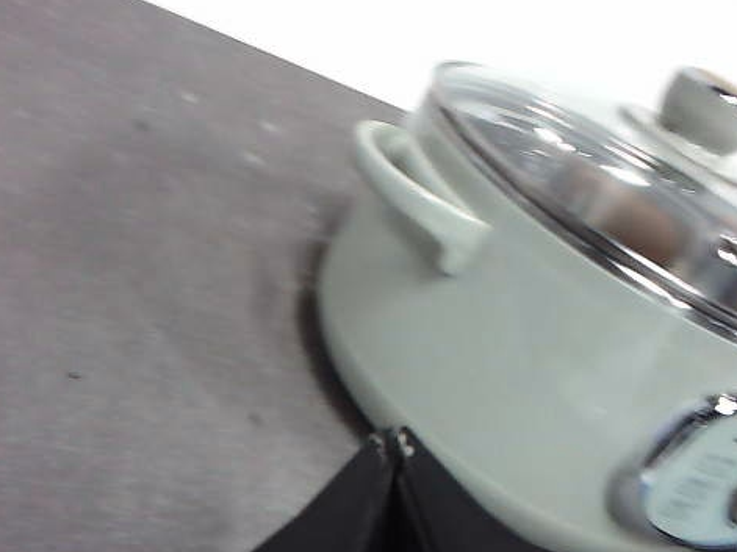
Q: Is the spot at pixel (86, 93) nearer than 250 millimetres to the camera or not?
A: No
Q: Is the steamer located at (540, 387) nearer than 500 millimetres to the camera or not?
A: Yes
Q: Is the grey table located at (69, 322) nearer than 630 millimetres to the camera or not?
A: Yes
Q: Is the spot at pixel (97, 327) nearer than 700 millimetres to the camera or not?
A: Yes
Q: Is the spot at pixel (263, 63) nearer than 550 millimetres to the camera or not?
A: No
